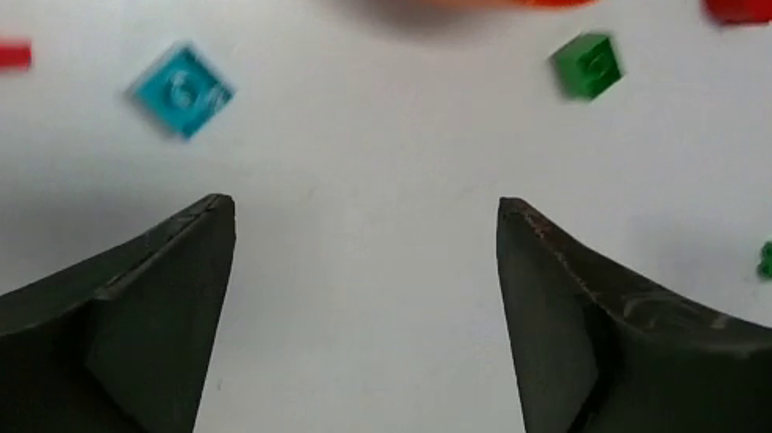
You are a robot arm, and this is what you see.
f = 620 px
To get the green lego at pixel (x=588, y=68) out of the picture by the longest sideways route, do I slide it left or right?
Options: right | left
left
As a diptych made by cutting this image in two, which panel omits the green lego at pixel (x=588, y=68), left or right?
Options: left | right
left
